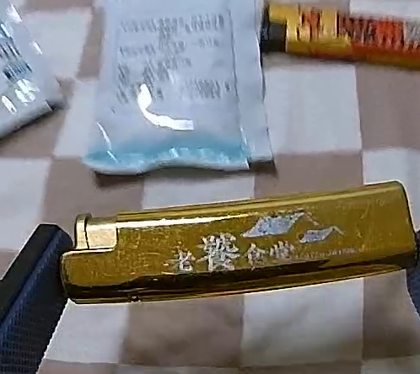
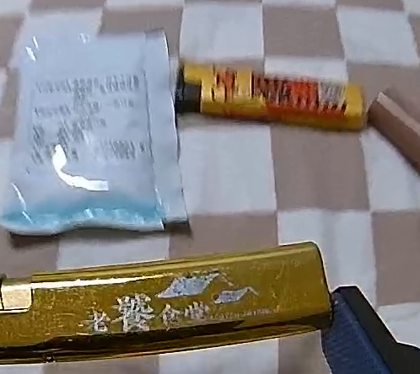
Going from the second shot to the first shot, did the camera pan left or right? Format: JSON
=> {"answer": "left"}
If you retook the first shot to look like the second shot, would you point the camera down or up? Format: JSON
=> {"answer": "up"}
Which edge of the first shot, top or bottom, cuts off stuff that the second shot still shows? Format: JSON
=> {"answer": "top"}
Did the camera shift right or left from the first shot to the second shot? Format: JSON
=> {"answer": "right"}
